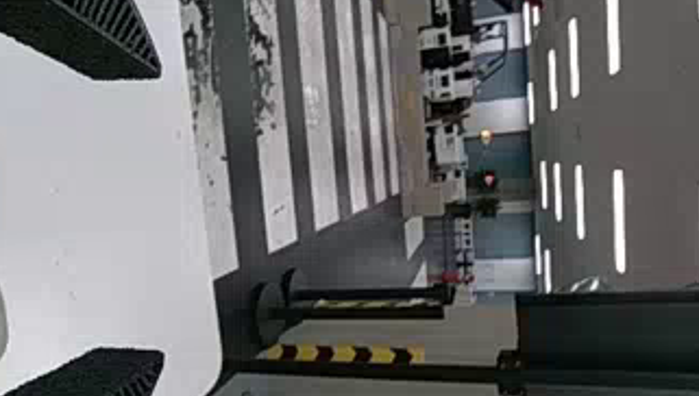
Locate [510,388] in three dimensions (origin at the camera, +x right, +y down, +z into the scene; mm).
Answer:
(439, 522, 1286)

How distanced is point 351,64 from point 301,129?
5.217ft

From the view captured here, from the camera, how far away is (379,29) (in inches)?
228.73

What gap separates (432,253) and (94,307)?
9.967 meters

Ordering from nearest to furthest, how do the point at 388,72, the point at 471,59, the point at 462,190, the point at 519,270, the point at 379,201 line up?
1. the point at 379,201
2. the point at 388,72
3. the point at 471,59
4. the point at 462,190
5. the point at 519,270

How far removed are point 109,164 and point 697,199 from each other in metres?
4.427

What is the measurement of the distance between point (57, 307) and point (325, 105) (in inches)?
128.48

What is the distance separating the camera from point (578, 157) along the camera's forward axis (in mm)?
8075

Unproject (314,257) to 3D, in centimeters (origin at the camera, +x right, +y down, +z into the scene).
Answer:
(-23.6, 40.2, 315.6)

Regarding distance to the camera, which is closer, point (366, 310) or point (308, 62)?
point (366, 310)

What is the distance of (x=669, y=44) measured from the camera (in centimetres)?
414.2

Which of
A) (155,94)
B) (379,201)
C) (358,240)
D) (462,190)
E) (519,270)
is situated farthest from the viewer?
(519,270)

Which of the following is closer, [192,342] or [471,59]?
[192,342]

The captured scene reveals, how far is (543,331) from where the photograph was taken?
1357mm

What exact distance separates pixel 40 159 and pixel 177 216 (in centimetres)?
18.5

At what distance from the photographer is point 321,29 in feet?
11.637

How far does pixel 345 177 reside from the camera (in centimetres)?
396.1

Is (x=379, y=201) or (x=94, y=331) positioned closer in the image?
(x=94, y=331)

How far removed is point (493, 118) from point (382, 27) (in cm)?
926.5

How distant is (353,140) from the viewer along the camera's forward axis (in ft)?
14.084

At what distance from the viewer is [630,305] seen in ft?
4.325

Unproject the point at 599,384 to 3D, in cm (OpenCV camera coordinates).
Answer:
(64.4, 48.1, 121.5)

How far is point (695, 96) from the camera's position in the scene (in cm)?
371.6
